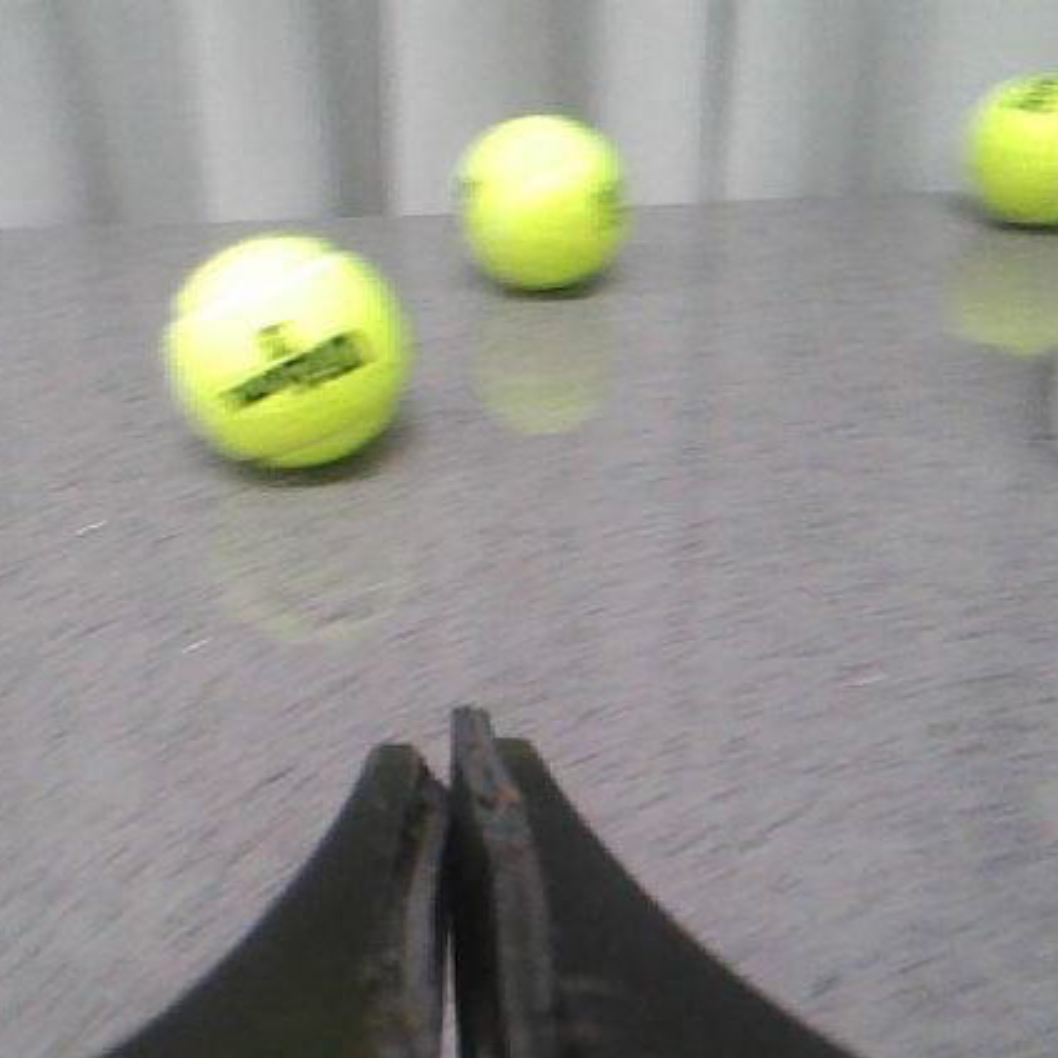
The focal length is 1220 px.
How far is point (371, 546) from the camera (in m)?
0.334
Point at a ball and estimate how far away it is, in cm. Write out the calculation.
Pixel: (283, 336)
Opposite edges: (166, 351), (408, 351)
Apparent size = 408 − 166 = 242 px
Actual size ≈ 7.0 cm
Distance = focal length × actual size ÷ apparent size = 1220 × 7.0 ÷ 242 = 35.3 cm
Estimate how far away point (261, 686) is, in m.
0.280
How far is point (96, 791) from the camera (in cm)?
25.2
